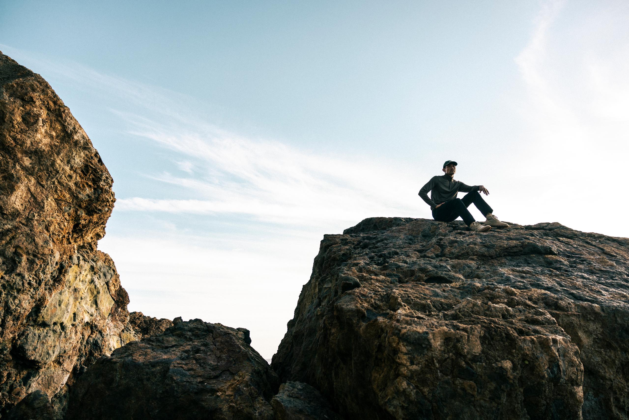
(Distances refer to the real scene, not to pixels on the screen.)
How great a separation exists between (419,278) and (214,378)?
4347mm

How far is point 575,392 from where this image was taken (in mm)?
5121

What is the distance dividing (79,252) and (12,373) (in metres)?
2.93

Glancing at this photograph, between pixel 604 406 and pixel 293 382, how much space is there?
490cm

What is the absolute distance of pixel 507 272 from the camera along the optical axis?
7695mm

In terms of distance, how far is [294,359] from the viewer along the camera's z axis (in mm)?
9164

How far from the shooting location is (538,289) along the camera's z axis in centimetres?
699

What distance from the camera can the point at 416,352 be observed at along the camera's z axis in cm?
524

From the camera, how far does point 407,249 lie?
30.6 feet

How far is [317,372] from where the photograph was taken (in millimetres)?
7496

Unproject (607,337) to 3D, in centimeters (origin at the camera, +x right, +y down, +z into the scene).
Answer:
(457, 199, 602)

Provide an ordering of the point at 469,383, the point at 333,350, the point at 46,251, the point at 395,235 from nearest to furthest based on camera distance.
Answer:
the point at 469,383
the point at 333,350
the point at 46,251
the point at 395,235

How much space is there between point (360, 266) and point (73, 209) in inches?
267

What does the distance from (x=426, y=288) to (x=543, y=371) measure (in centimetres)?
227

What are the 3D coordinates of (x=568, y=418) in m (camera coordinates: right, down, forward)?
(3.32, 2.72, 5.04)

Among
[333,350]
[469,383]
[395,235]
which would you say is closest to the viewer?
[469,383]

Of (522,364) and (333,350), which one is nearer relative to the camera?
(522,364)

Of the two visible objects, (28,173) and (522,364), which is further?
(28,173)

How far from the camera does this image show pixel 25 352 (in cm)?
800

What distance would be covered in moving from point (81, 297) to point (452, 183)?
445 inches

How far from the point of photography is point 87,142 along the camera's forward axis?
934cm

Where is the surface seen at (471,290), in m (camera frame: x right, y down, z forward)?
(2.83, 1.45, 6.94)
